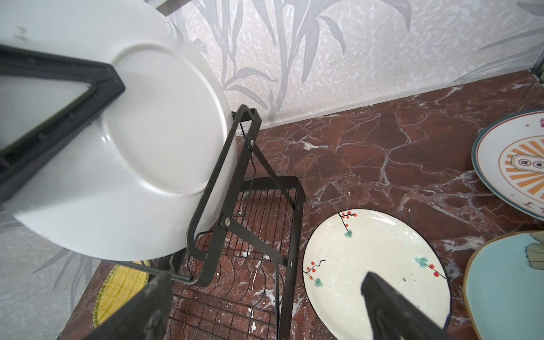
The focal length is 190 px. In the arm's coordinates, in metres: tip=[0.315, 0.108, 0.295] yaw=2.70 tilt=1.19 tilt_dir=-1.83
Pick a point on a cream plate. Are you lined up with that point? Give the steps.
Cream plate: at (361, 241)
Spot straight below the gripper: (344, 321)
Error right in the image ~ 0.055 m
Error up in the image ~ 0.106 m
Image right, in the arm's axes = (cos(yaw), sin(yaw)) = (cos(2.70), sin(2.70)) = (-0.904, 0.427)
Image up, in the arm's axes = (-sin(yaw), cos(yaw)) = (-0.427, -0.904)
Move = error right * image right + error up * image up = 0.055 * (-0.904, 0.427) + 0.106 * (-0.427, -0.904) = (-0.095, -0.072) m
Goal = tip + move = (0.315, 0.108) + (-0.095, -0.072) = (0.220, 0.036) m
Length of the move = sqrt((-0.095)**2 + (-0.072)**2) = 0.119 m
Lined up (within 0.02 m)? 0.119 >= 0.02, so no
